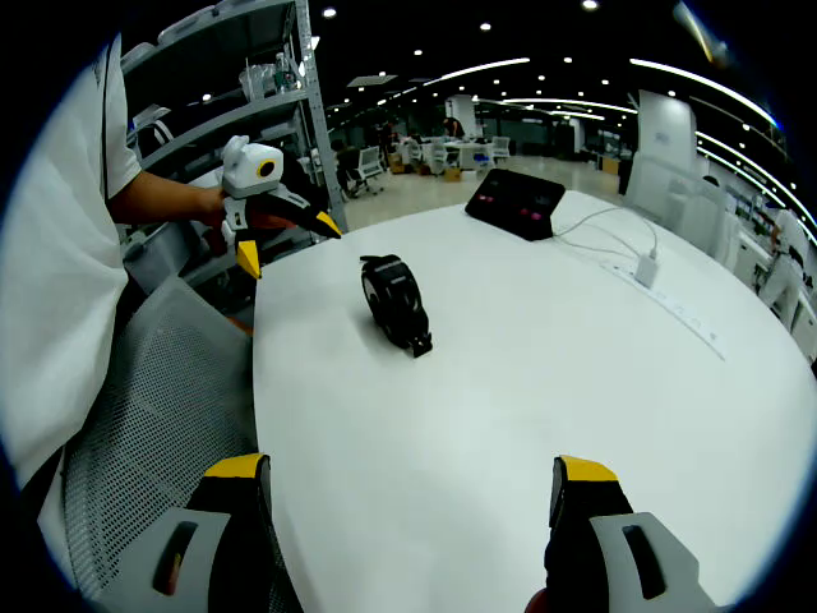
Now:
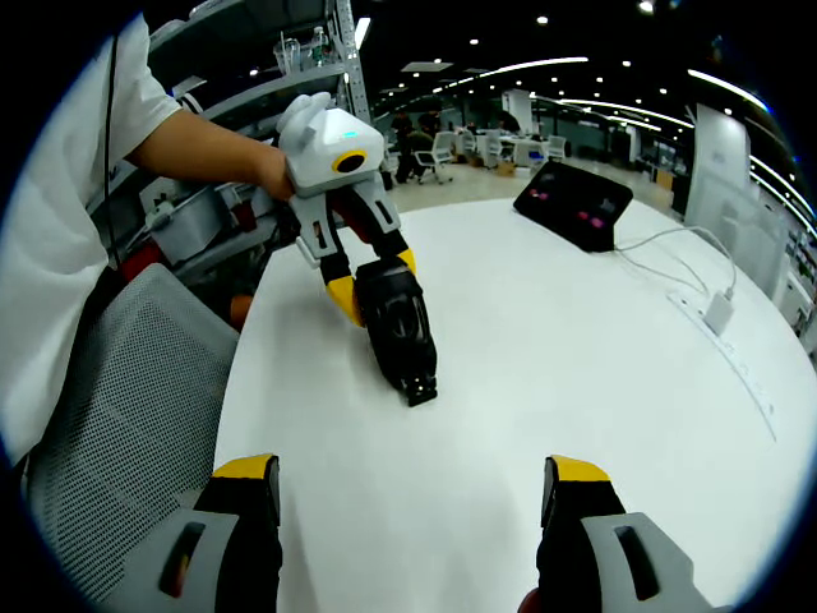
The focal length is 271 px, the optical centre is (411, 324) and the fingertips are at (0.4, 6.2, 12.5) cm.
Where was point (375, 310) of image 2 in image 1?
[385, 289]
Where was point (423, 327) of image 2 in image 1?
[417, 300]
